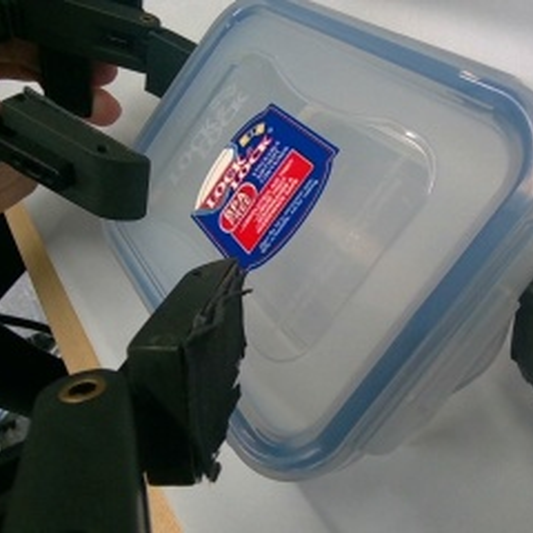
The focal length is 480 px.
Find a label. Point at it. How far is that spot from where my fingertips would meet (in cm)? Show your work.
Where the fingertips would meet: at (377, 294), depth ~ 11.2 cm
Label: at (265, 180), depth ~ 10.5 cm
Forward = object depth - fingertip depth = 10.5 - 11.2 = -0.7 cm
Right of the fingertips ~ -2.5 cm
Down from the fingertips ~ -2.5 cm
Distance = sqrt(forward**2 + right**2 + down**2) = sqrt((-0.7)**2 + (-2.5)**2 + (-2.5)**2) = 3.6 cm
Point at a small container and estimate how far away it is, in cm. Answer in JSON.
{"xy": [354, 154], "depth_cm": 9.6}
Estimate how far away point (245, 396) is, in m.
0.09
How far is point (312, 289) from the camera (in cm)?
9.0
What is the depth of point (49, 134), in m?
0.12
